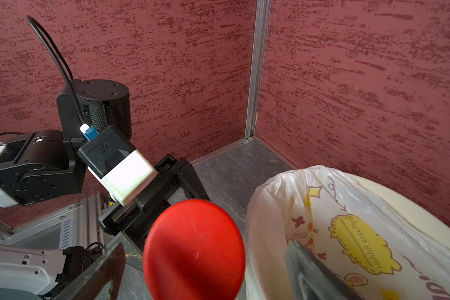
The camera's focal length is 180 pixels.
the white bag at (312, 206) horizontal offset from tool tip (cm; count right as positive) = +18.5
the red cap at (193, 248) distance along gripper axis (cm) = 0.9
gripper advance to level with the white bag at (312, 206) (cm) = 17.3
